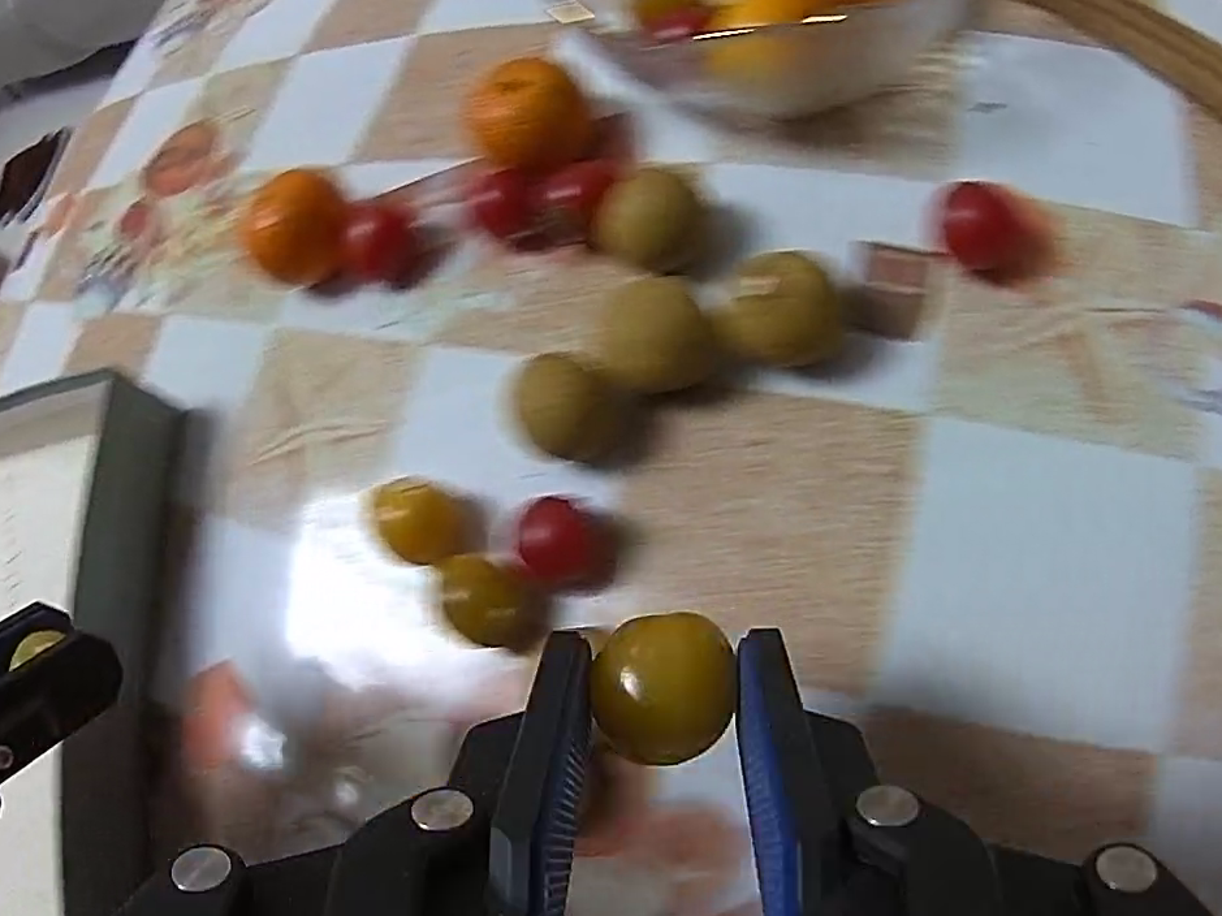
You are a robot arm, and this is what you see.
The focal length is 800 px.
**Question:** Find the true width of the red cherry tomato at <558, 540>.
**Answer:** 2.0 centimeters

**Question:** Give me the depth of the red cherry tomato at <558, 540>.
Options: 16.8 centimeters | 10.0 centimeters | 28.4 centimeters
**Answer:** 16.8 centimeters

